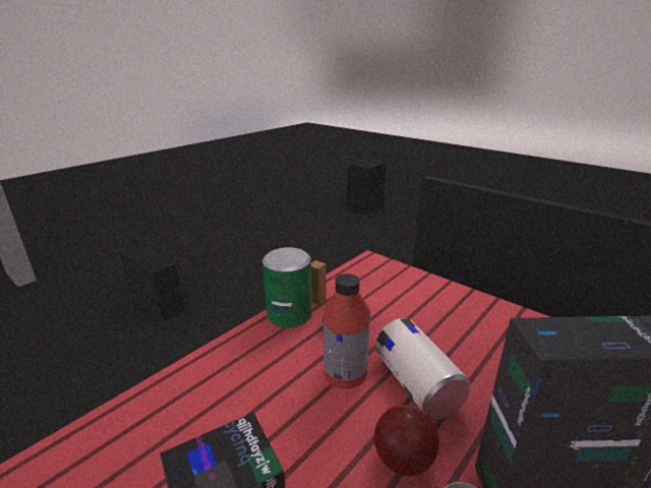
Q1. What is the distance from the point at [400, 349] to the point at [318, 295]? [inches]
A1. roughly 8.3 in

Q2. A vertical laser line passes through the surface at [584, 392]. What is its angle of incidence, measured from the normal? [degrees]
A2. roughly 90°

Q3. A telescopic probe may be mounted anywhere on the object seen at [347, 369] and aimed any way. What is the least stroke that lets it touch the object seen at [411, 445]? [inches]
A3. roughly 3.1 in

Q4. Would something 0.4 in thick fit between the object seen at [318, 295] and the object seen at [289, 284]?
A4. yes

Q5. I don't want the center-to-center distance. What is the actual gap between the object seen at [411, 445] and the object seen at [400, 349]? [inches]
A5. roughly 0.7 in

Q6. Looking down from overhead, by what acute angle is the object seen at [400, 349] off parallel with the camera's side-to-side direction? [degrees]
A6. roughly 68°

